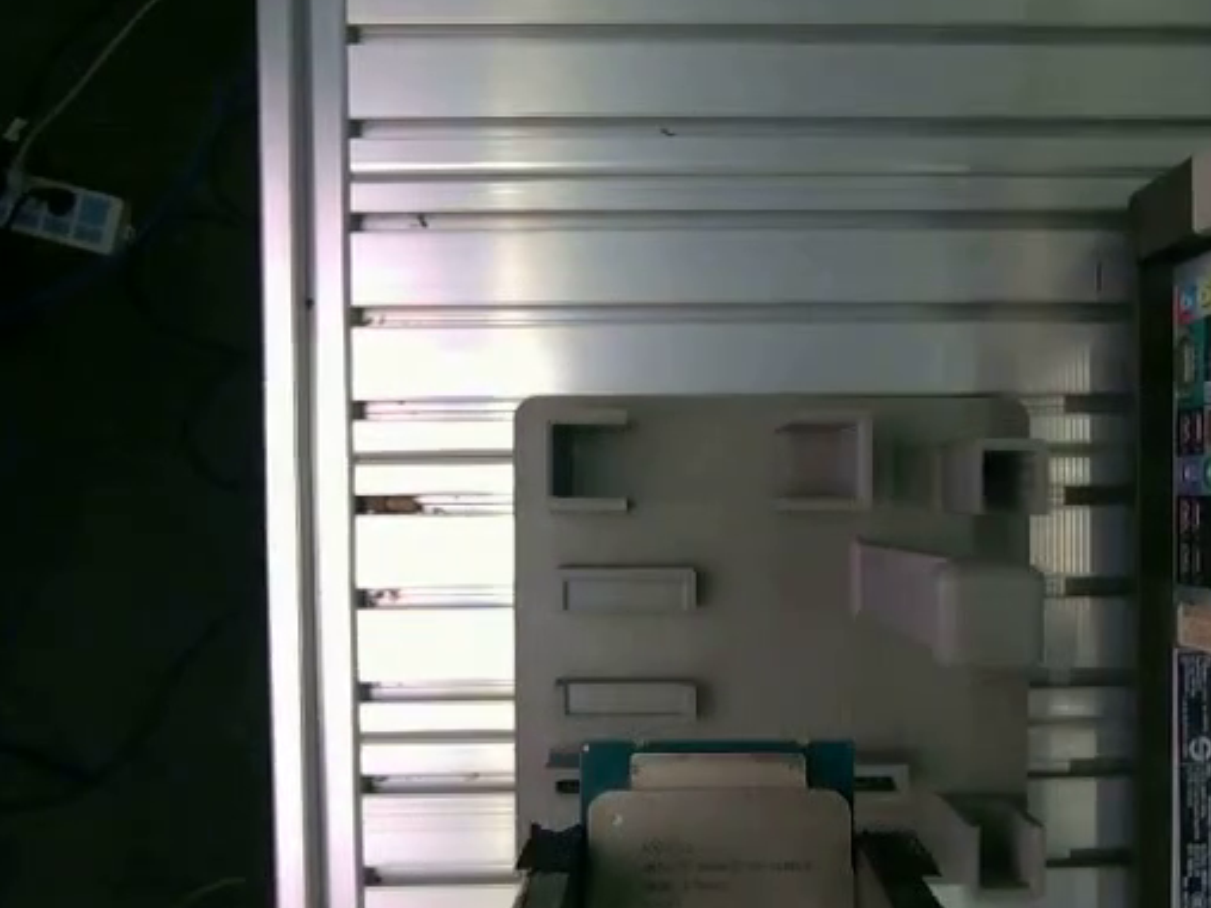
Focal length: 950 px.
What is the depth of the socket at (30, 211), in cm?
119.2
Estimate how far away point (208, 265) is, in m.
1.187
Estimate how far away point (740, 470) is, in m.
0.396
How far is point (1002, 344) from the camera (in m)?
0.404
